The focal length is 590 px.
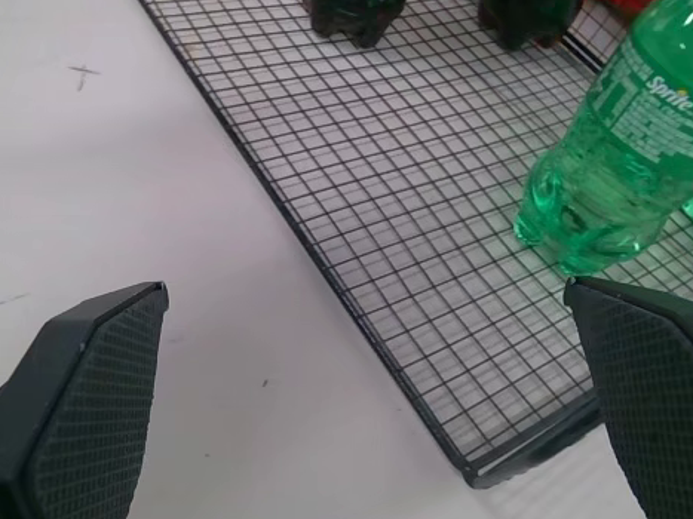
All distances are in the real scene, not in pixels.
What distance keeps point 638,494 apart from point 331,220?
0.616 feet

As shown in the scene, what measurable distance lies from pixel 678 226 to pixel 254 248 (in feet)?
0.764

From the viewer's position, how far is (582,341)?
97 mm

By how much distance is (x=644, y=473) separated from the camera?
0.266ft

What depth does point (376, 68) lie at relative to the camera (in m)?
0.339

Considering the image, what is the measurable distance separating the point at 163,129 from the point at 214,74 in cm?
5.0

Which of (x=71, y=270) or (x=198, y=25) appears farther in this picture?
(x=198, y=25)

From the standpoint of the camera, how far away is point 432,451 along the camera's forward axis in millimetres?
210

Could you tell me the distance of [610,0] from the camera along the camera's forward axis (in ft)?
1.425

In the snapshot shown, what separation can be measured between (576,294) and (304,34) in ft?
0.929

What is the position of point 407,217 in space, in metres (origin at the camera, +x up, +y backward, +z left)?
(0.020, -0.275, -0.028)

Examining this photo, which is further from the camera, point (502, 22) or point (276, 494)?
point (502, 22)

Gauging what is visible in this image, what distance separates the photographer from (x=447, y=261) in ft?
0.873

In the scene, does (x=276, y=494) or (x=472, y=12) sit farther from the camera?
(x=472, y=12)

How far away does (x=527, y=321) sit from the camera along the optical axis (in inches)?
10.19

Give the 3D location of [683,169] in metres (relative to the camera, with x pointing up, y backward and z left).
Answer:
(0.032, -0.217, -0.121)

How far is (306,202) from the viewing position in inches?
10.34

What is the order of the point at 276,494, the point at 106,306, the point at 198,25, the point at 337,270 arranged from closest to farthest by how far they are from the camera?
the point at 106,306
the point at 276,494
the point at 337,270
the point at 198,25

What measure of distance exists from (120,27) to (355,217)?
0.161m

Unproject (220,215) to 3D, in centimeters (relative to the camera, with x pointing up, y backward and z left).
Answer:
(1.9, -24.4, 5.3)

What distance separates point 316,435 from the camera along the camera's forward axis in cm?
20.1

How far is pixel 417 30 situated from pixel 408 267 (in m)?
0.191

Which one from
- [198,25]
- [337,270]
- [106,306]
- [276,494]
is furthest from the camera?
[198,25]
